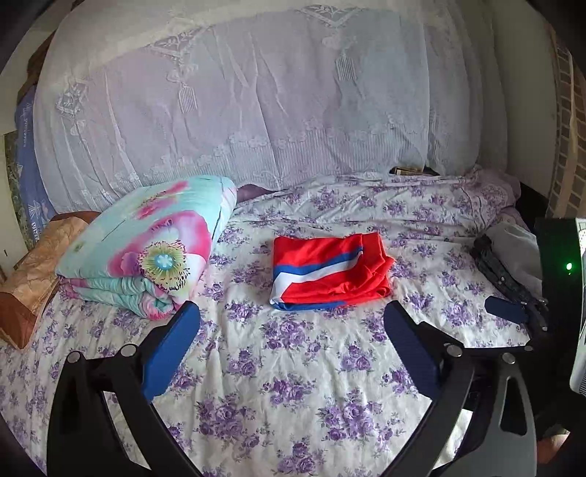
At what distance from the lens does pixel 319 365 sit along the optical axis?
0.279 m

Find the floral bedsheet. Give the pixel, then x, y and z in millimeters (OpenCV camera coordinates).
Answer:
[293, 367], at (2, 175, 281)

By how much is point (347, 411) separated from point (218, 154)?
666mm

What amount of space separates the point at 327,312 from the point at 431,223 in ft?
1.247

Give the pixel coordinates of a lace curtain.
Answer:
[256, 102]

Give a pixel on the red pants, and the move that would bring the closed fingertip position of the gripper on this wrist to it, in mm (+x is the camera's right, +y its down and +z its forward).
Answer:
(331,269), offset (75, 18, 282)

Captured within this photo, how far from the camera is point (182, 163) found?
602 millimetres

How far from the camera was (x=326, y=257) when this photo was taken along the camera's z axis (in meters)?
0.440

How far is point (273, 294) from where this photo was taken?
360 millimetres

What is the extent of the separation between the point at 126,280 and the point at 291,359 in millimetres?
322

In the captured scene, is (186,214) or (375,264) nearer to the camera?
(375,264)

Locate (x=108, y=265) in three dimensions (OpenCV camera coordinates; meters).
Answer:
(-0.340, 0.044, 0.315)

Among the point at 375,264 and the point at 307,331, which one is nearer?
the point at 307,331

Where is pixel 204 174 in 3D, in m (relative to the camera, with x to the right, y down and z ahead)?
(-0.264, -0.204, 0.632)

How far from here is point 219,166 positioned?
62.3 centimetres

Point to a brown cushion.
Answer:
(33, 278)

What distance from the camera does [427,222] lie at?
512 mm

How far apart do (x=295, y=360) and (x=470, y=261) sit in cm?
47.6

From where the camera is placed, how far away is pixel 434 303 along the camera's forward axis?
34.5 cm

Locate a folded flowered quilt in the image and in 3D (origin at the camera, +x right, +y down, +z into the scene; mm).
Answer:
(146, 252), at (-247, 20, 327)

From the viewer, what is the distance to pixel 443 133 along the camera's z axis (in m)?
0.507
